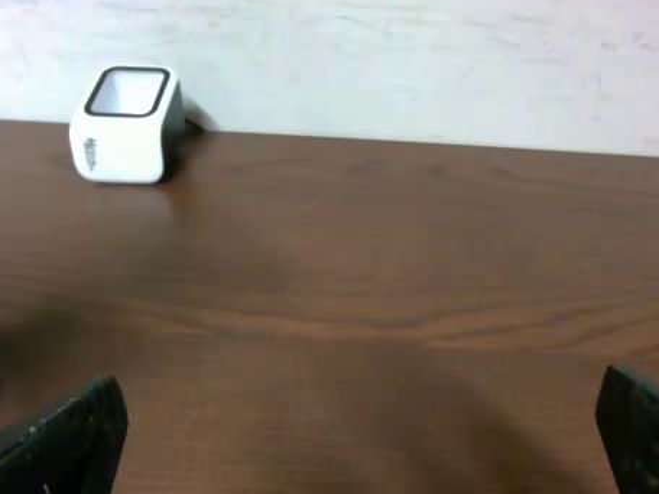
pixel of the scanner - (127,123)
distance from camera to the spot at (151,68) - 50.0 cm
